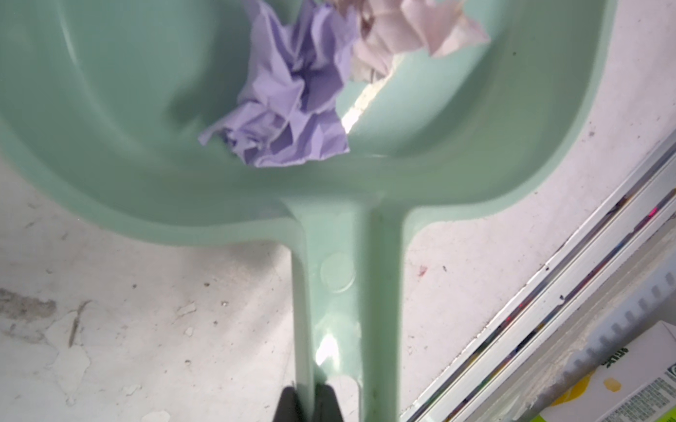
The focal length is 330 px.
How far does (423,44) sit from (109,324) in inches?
4.92

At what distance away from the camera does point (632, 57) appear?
14.1 centimetres

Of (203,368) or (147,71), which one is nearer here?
(147,71)

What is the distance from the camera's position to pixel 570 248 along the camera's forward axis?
0.612ft

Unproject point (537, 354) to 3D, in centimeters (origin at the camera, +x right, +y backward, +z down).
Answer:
(12.6, -22.1, 8.6)

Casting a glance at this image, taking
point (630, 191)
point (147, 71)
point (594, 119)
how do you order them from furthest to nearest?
point (630, 191), point (594, 119), point (147, 71)

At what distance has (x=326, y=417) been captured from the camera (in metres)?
0.078

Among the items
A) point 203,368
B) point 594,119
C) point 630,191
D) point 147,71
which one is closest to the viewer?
point 147,71

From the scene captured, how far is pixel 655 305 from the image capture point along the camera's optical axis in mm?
246

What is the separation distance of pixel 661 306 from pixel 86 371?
344 mm

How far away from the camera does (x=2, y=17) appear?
0.059m

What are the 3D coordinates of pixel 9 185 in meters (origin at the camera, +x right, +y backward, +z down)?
(-0.086, -0.078, -0.006)

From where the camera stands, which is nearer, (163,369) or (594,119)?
(163,369)

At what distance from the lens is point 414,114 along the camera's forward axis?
11.1 centimetres

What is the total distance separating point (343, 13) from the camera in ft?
0.260

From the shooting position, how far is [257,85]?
0.073 metres

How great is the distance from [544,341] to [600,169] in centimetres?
11.2

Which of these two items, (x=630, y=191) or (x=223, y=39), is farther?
(x=630, y=191)

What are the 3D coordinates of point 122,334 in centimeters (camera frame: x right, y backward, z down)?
(-7.5, -10.7, 4.0)

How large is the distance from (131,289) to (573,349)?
25.8cm

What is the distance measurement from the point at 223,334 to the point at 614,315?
25.2cm

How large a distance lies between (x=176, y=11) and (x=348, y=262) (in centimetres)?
7.1

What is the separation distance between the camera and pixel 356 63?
8.7cm
